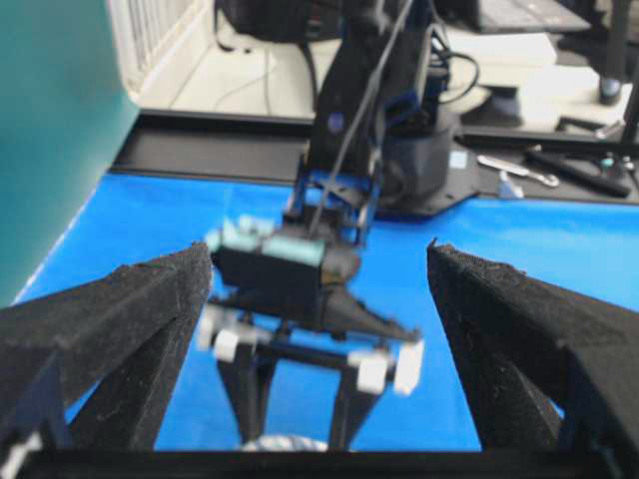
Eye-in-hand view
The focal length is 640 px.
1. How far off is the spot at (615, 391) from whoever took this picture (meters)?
About 0.087 m.
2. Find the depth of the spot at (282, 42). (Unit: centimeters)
Somewhere near 148.1 cm.
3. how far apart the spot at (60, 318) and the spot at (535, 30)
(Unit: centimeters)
My estimate is 158.6 cm.
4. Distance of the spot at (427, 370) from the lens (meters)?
Depth: 0.557 m.
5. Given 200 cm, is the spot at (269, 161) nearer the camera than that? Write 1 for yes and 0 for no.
1
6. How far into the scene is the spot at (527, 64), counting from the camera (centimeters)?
135.8 cm or so.
